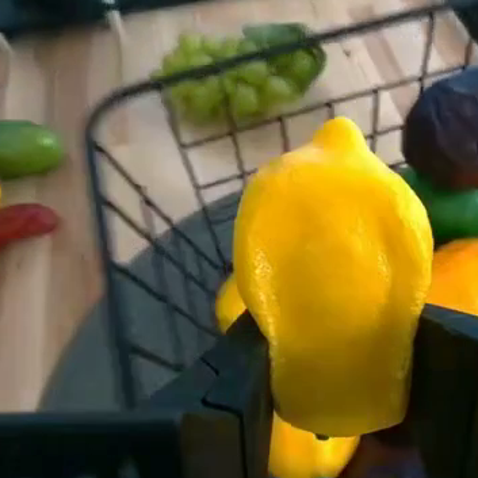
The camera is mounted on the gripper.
Between the eggplant @ (473, 125) and the yellow lemon @ (336, 257), the greater distance from the camera belongs to the eggplant.
A grasp on the yellow lemon @ (336, 257) requires a jaw opening of about 39 mm.
